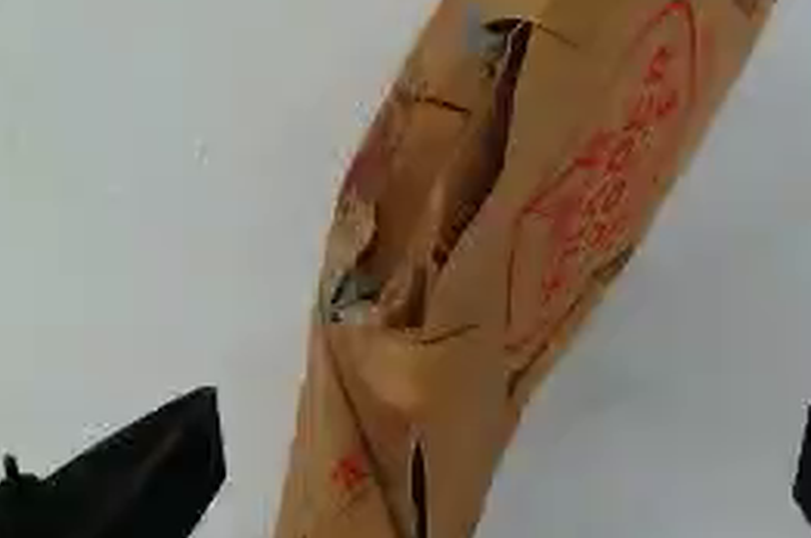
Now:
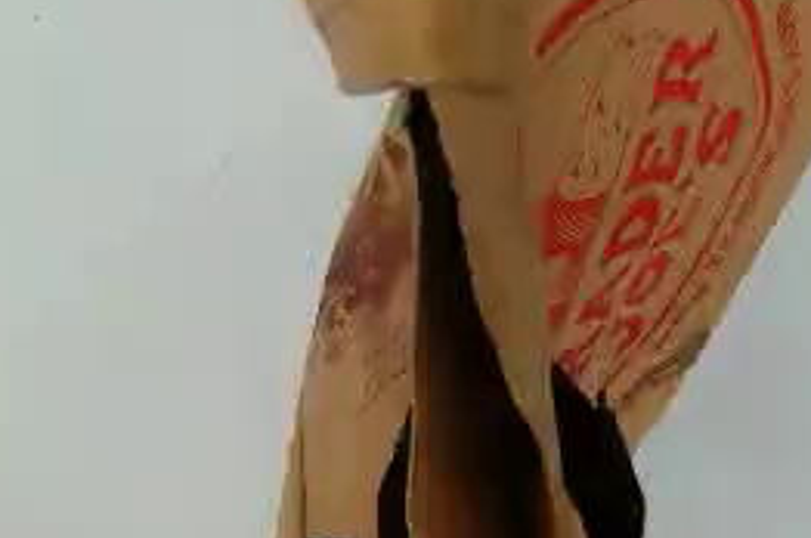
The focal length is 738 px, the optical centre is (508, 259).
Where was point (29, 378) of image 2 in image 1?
out of view
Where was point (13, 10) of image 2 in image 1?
out of view
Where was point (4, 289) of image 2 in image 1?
out of view
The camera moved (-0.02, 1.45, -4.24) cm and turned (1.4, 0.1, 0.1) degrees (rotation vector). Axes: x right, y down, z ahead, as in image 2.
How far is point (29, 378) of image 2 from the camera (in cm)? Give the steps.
In image 1: out of view, so can't triangulate
Depth by eye ≈ 59.9 cm
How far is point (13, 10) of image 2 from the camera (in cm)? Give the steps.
In image 1: out of view, so can't triangulate
Depth by eye ≈ 53.5 cm
